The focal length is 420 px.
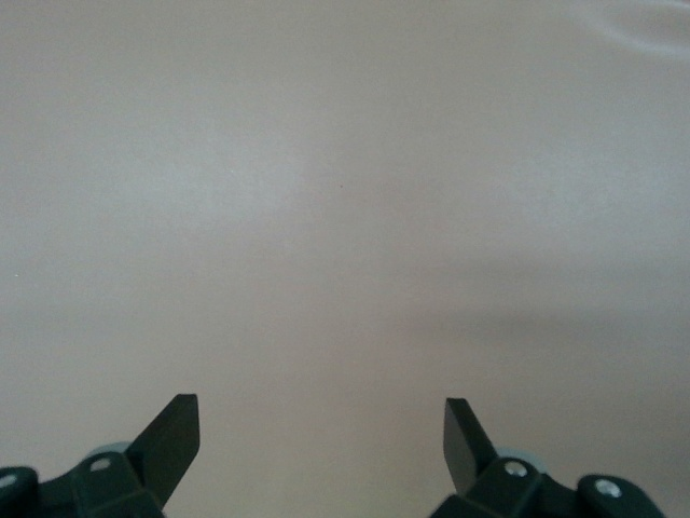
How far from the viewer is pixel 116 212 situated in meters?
0.646

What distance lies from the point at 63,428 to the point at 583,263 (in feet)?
2.876

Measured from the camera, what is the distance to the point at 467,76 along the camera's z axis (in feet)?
2.014

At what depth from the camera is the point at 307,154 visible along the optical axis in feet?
2.069

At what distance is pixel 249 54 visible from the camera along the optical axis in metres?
0.617

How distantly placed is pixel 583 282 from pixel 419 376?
29.2 cm

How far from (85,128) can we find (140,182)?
0.380 ft

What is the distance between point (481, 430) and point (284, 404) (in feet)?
1.932

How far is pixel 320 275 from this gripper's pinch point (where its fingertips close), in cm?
48.7

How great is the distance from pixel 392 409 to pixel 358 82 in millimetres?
507

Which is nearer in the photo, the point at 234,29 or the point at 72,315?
the point at 234,29

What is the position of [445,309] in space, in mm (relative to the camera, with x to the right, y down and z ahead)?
(151, 71, 649)

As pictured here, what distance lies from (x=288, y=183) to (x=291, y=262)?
120mm

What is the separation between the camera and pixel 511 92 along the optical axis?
615 mm

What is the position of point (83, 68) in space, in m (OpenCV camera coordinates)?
(-0.399, -0.294, 0.624)

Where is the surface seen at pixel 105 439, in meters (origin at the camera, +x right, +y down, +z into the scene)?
(-0.401, 0.290, 0.683)

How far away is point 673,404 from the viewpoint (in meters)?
0.655

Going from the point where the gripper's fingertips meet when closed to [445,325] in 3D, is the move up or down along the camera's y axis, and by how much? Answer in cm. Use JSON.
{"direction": "down", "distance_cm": 3.4}

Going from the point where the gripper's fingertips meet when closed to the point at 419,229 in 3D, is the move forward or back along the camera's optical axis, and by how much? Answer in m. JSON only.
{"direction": "forward", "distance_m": 0.474}

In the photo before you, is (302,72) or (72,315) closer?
(302,72)

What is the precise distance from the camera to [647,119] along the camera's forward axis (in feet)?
2.014

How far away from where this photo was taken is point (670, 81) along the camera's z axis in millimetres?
608

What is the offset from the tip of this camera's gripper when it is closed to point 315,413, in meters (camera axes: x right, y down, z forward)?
(-0.043, 0.179, 0.506)

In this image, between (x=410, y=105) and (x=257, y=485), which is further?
(x=257, y=485)

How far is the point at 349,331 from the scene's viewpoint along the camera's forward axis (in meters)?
0.656
